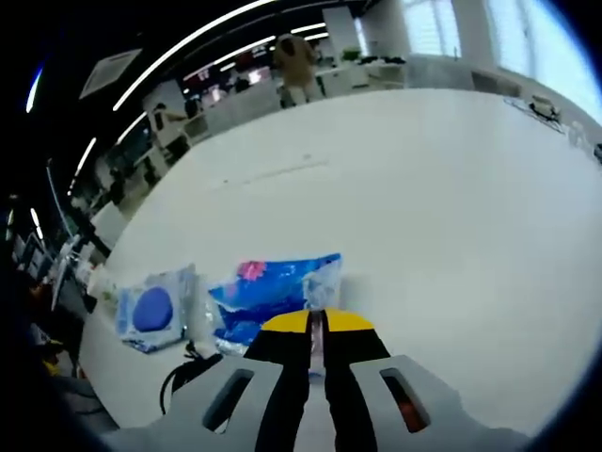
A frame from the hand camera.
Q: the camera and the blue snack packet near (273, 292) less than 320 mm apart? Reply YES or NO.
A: YES
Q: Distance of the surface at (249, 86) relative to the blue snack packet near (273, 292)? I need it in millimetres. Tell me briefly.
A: That's roughly 2651 mm.
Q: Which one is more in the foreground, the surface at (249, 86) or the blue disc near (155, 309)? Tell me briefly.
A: Going with the blue disc near (155, 309).
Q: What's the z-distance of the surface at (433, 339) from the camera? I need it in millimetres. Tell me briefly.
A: About 122 mm.
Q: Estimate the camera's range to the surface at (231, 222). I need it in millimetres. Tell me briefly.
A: 309 mm.
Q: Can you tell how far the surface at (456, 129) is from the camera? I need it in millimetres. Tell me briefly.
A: It's roughly 345 mm from the lens.
